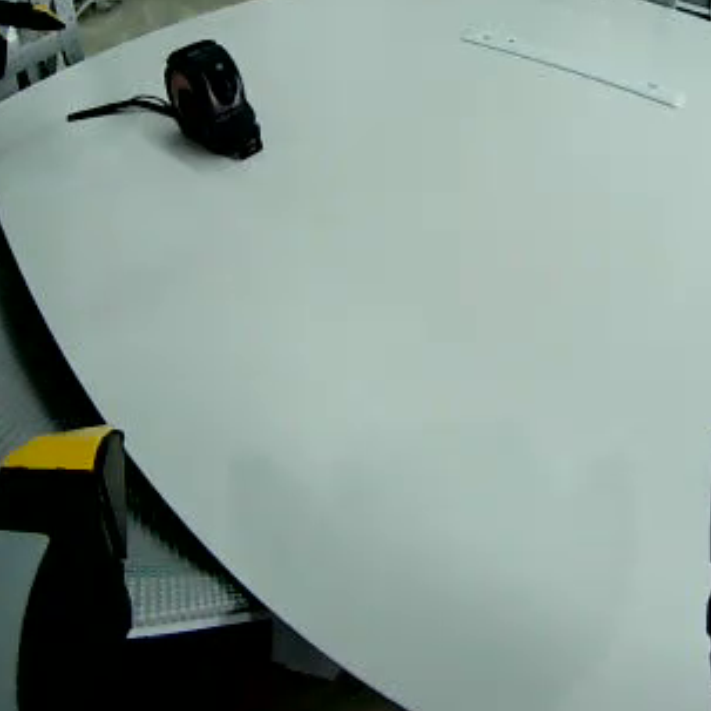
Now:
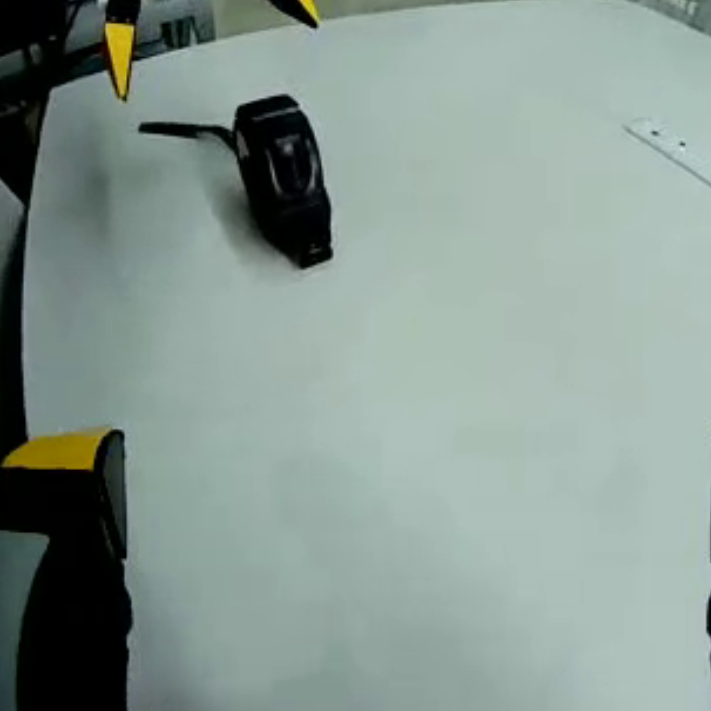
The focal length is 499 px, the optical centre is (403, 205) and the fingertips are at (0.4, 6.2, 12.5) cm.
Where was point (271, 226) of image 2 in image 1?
[209, 139]
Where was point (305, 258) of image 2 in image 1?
[243, 151]
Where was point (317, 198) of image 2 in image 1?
[243, 107]
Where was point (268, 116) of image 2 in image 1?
[198, 54]
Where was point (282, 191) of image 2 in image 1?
[219, 103]
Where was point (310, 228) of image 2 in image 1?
[244, 129]
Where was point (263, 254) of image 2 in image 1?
[207, 161]
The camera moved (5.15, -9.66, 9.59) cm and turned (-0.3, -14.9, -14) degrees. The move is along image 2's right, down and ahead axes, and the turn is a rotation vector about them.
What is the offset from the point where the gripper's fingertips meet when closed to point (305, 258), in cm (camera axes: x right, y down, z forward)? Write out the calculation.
Same point in image 1: (243, 151)
Lens distortion: small
Corrected for the turn = (243, 151) rotated by (0.3, 14.9, 14) degrees = (394, 131)
Parallax in y = 131 - 258 = -127 px
Pixels from centre = 131 - 205 = -74 px
Depth = (focal length * move down - pixels from centre * move ahead) / parallax = (499 * (-9.66) - (-74) * 9.59) / (-127) = (-4820.34 - (-709.66)) / (-127) = -4110.68 / (-127) = 32.4 cm
Right of the camera = (x - centre x) * depth / focal length = (305 - 403) * 32.4 / 499 = -6.4 cm
Down from the camera = (y - centre y) * depth / focal length = (258 - 205) * 32.4 / 499 = 3.4 cm
From the fingertips = (right, down, depth) - fingertips = (-6.4, 3.4, 32.4) - (0.4, 6.2, 12.5) = (-6.8, -2.8, 19.9) cm
Between the fingers? no
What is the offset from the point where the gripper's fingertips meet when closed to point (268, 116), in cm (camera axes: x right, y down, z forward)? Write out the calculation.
Same point in image 1: (198, 54)
Lens distortion: too large to triangulate
Depth ~ 30.8 cm
Right of the camera ~ -8.7 cm
Down from the camera ~ -5.7 cm
From the fingertips = (right, down, depth) - fingertips = (-8.7, -5.7, 30.8) - (0.4, 6.2, 12.5) = (-9.1, -11.9, 18.3) cm
Between the fingers? no
